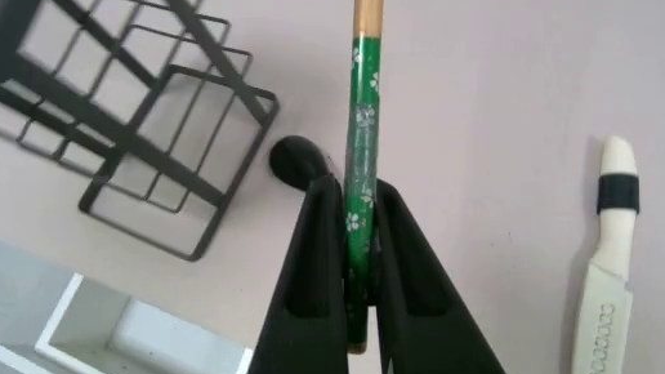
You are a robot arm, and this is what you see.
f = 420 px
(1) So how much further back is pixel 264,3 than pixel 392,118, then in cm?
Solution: 6.5 cm
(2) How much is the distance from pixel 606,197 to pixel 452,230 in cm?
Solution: 10.3 cm
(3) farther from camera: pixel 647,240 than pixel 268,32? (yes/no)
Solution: no
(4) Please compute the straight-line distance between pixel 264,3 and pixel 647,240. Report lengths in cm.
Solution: 36.6 cm
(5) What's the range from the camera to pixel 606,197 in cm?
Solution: 28.3 cm
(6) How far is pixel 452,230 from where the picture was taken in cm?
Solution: 29.5 cm
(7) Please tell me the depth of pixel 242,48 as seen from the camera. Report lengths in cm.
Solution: 38.1 cm
